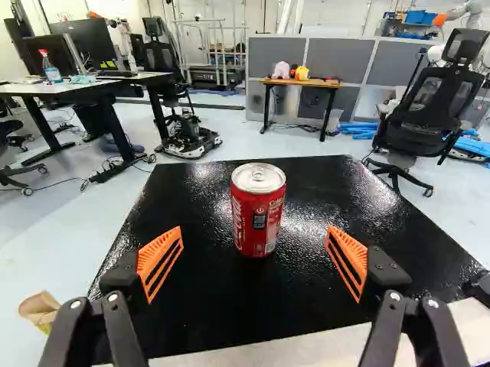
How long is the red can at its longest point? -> 0.11 metres
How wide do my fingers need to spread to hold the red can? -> 0.05 metres
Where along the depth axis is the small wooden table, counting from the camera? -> 2.19 metres
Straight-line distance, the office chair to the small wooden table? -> 1.36 metres
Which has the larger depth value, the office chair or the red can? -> the office chair
